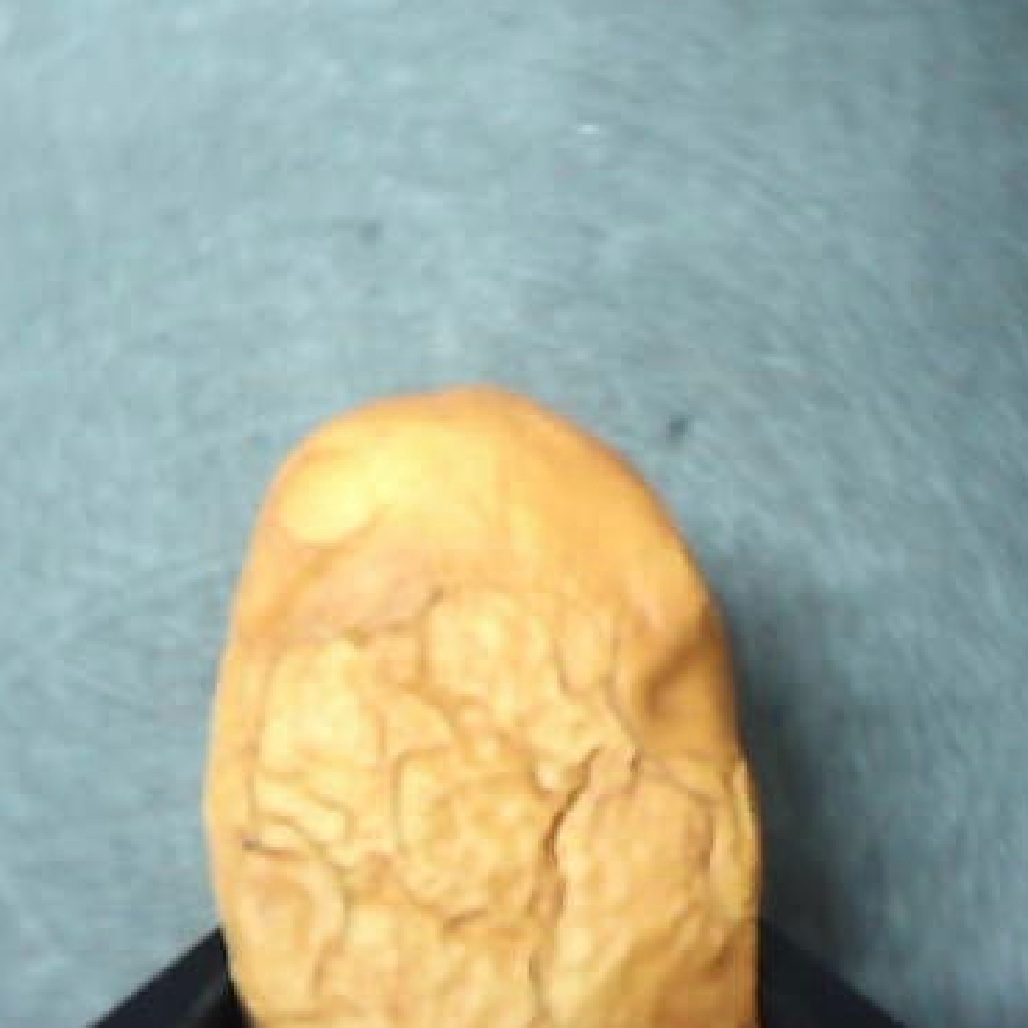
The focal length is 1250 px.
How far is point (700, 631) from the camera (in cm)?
10.4
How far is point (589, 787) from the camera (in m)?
0.10
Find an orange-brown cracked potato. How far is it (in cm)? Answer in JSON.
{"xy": [480, 820], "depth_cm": 9.4}
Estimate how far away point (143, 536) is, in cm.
16.3
